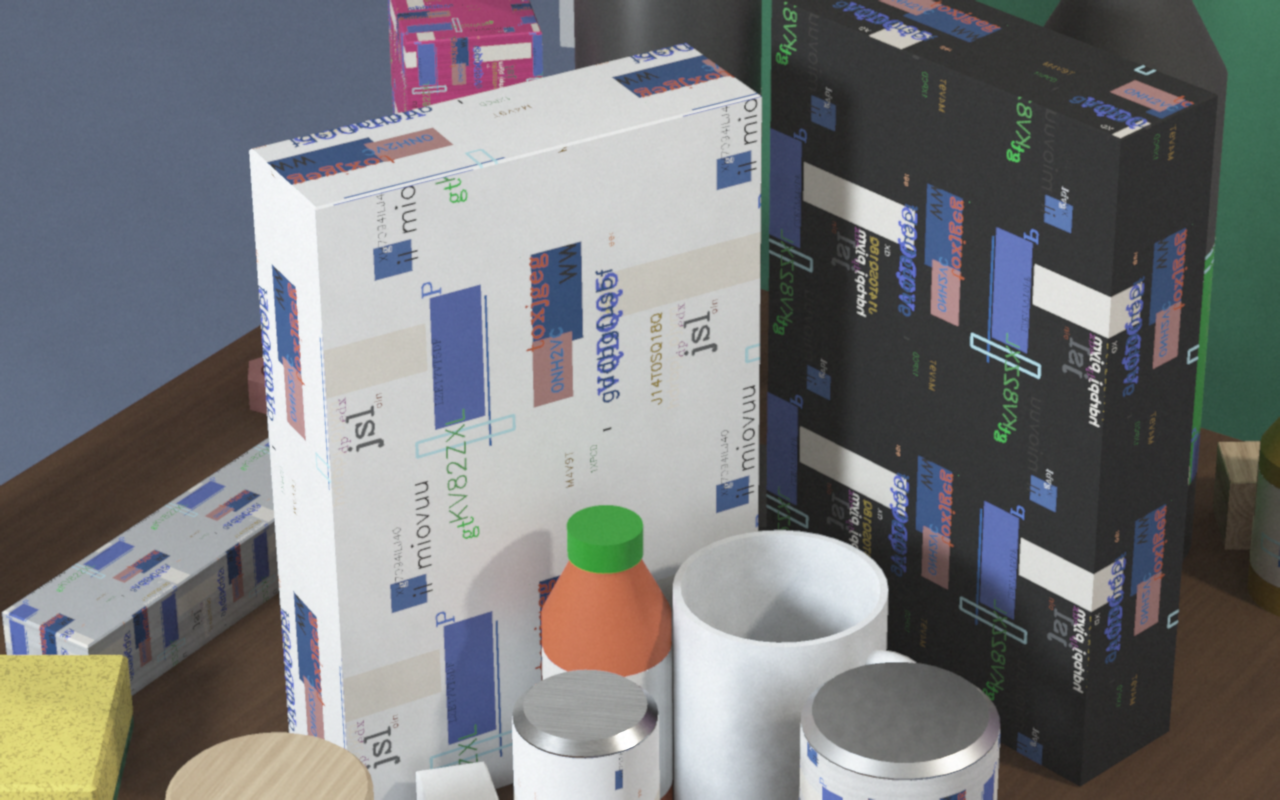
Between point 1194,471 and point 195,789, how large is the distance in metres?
0.52

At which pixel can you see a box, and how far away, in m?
(992, 348), 1.454 m

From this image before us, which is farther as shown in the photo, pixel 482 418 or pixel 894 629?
pixel 894 629

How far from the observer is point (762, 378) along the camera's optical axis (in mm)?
1807

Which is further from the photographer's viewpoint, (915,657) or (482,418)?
(915,657)

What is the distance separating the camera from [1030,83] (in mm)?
1405

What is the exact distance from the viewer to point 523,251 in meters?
1.40

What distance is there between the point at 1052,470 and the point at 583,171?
0.23 meters

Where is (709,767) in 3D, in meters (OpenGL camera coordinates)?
(0.028, -0.145, -1.455)

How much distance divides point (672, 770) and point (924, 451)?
166 mm

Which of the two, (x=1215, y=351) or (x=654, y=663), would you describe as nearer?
(x=654, y=663)

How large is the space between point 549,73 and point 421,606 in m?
2.60

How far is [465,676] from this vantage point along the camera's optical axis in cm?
147.6

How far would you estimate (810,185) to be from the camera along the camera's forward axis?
4.924ft

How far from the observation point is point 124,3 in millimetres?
4190

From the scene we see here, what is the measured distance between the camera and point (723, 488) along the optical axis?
1.50 meters

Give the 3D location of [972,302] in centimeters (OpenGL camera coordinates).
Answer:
(13.2, 3.9, -145.3)

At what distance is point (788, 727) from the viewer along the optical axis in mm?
1432
